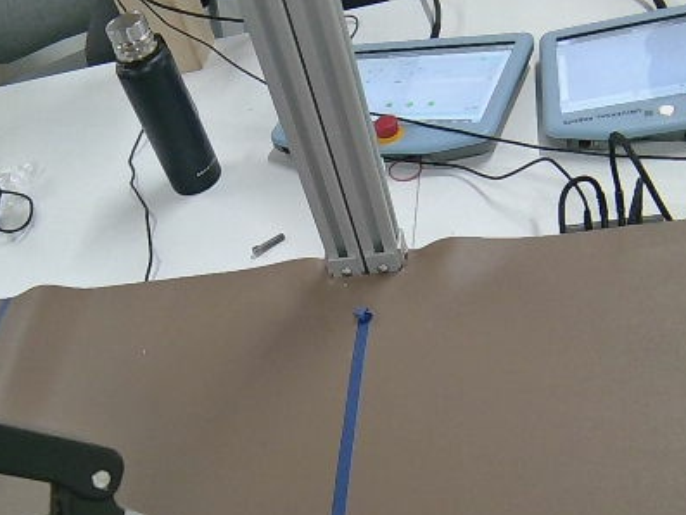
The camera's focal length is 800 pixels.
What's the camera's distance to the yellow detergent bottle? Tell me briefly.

No yellow detergent bottle in view, so I can't say.

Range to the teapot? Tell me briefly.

This photo doesn't show any teapot.

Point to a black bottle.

(x=168, y=106)

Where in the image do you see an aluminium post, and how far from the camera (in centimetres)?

(x=317, y=116), 58 centimeters

